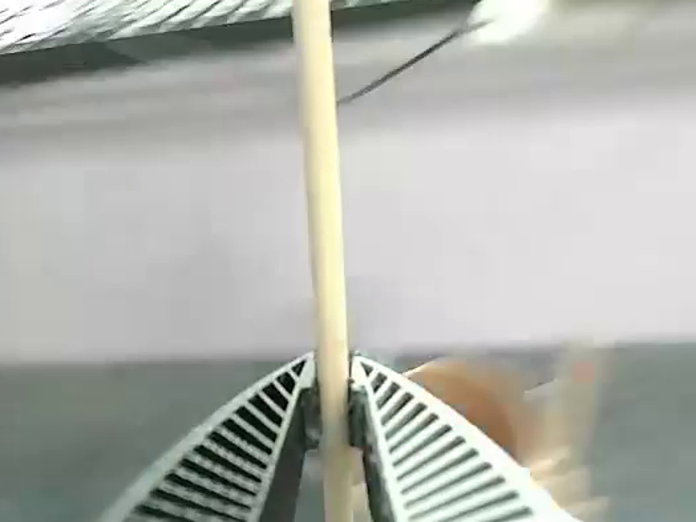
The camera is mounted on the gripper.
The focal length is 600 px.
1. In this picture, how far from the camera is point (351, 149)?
15.8 inches
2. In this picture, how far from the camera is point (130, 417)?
19.9 inches
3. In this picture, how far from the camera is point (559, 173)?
15.8 inches
